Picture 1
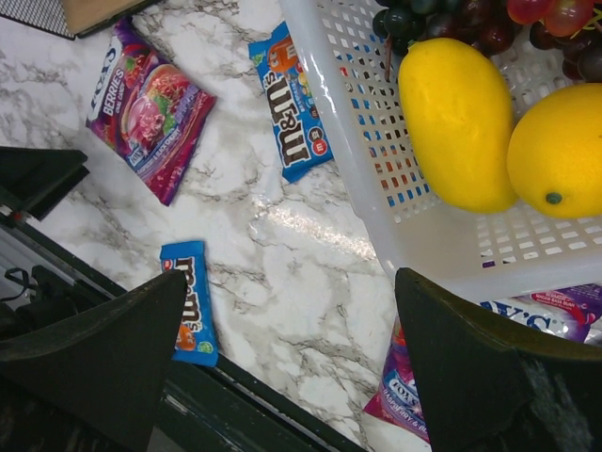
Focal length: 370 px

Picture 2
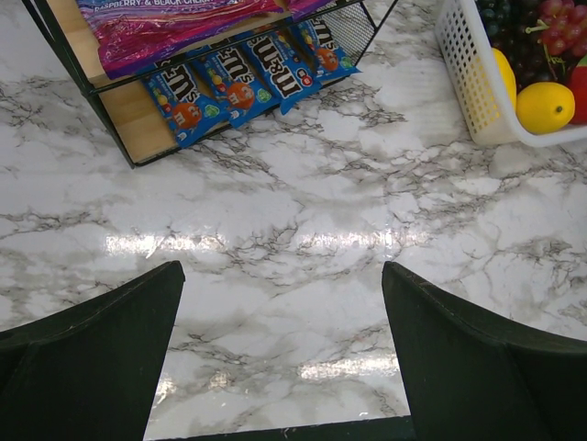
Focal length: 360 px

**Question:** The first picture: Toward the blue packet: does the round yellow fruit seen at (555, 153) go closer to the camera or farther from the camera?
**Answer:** farther

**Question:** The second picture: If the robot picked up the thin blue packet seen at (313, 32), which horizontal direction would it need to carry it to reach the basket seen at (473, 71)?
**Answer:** right

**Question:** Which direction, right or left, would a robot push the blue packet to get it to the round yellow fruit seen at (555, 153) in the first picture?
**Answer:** right

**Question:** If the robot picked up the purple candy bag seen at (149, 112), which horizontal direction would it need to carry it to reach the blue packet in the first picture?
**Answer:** right

